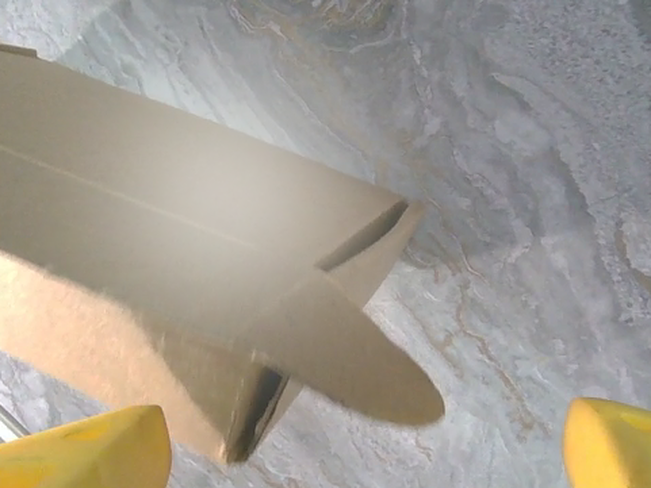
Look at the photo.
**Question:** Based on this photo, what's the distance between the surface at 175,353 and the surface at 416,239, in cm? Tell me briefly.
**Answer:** Close to 15.3 centimetres.

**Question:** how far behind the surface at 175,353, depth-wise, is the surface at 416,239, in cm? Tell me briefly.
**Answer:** Around 13.5 centimetres deeper.

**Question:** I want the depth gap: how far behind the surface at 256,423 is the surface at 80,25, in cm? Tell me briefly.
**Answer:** Roughly 15.9 centimetres.

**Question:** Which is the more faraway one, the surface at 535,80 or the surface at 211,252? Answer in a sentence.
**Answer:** The surface at 535,80 is the farther one.

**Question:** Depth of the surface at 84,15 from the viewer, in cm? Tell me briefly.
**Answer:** Looks like 26.7 centimetres.

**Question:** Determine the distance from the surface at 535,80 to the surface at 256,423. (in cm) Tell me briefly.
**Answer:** Around 18.0 centimetres.

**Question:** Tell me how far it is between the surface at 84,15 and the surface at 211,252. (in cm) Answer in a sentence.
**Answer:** My estimate is 21.6 centimetres.

